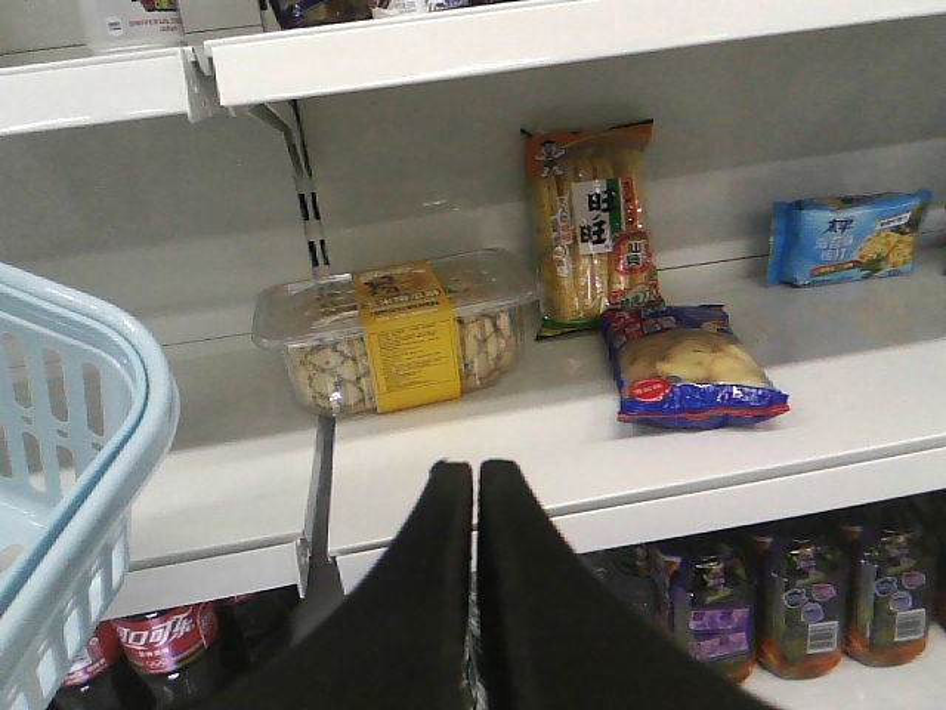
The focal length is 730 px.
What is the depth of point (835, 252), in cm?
74.2
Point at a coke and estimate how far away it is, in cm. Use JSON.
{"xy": [172, 650], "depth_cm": 63.6}
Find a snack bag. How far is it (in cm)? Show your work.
Pixel: (593, 240)
Edge pixels: (587, 131), (602, 311)
Apparent size = √((602 − 587)² + (311 − 131)²) = 181 px
Physical size ≈ 17.5 cm
Depth = focal length × physical size ÷ apparent size = 730 × 17.5 ÷ 181 = 70.6 cm
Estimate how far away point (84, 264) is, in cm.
73.9
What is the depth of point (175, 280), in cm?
75.7
